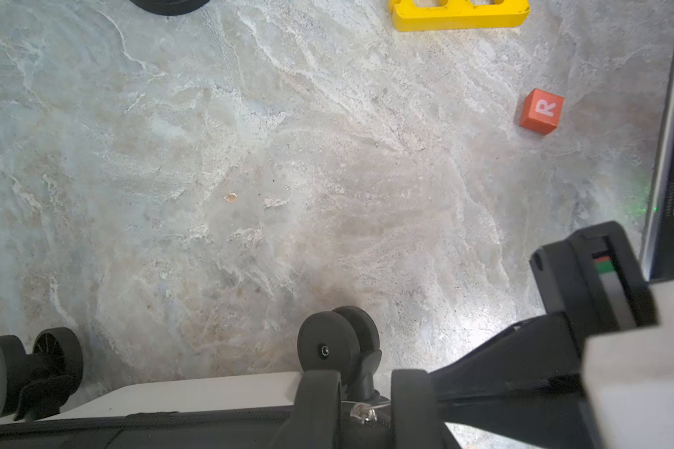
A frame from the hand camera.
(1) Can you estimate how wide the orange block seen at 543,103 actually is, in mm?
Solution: 35 millimetres
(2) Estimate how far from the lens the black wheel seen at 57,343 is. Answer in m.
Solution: 0.242 metres
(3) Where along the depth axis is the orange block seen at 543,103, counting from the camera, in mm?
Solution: 280 millimetres
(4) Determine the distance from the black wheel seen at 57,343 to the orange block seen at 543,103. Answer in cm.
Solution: 47.0 centimetres
